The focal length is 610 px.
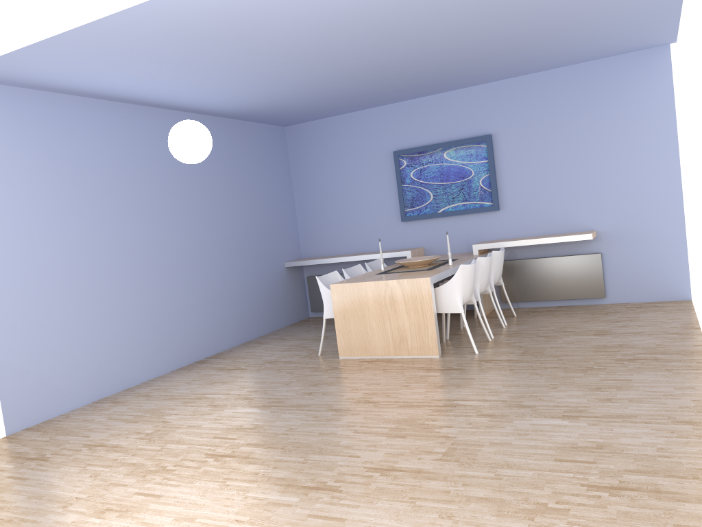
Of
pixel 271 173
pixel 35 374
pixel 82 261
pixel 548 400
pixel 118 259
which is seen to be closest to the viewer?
pixel 548 400

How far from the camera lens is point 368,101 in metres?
7.42

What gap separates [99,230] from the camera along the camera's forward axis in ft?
18.1

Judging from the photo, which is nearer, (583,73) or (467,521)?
(467,521)

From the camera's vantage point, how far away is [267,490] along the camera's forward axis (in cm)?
308

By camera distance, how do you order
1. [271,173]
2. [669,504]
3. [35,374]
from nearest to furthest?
[669,504], [35,374], [271,173]

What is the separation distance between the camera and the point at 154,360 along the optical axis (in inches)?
236

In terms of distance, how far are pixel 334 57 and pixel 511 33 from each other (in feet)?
4.98

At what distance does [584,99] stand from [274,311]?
14.7ft

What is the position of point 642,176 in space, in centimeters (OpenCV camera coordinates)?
(315, -94, 657)

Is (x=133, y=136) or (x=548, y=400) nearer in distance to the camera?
(x=548, y=400)

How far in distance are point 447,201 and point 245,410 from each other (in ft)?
13.2

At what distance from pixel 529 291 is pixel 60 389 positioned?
5044 mm

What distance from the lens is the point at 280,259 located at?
8126 millimetres

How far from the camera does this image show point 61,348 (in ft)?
16.7

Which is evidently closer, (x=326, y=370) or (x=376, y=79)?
(x=326, y=370)

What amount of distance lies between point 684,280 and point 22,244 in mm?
6419

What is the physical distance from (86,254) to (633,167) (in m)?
5.62

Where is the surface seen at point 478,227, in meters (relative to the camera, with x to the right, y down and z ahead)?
(1.56, -0.44, 7.43)

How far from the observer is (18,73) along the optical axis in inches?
180

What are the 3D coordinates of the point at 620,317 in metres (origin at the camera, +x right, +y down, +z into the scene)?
(2.70, 0.54, 6.09)

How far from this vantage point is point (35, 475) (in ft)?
12.1

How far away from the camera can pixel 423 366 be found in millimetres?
5146
